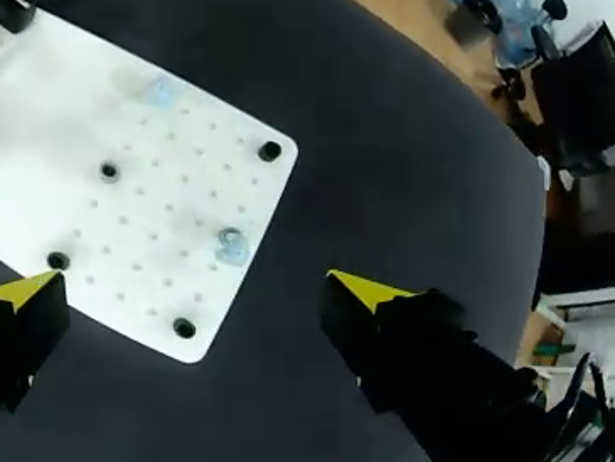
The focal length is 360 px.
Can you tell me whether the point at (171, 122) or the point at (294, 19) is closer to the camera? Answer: the point at (171, 122)
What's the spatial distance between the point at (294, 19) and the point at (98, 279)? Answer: 24.6 cm
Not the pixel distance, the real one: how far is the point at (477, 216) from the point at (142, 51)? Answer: 32.9 cm
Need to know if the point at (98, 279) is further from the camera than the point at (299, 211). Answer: nope
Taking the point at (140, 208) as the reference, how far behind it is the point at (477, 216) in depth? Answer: 14.0 cm
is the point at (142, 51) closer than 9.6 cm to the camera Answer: nope
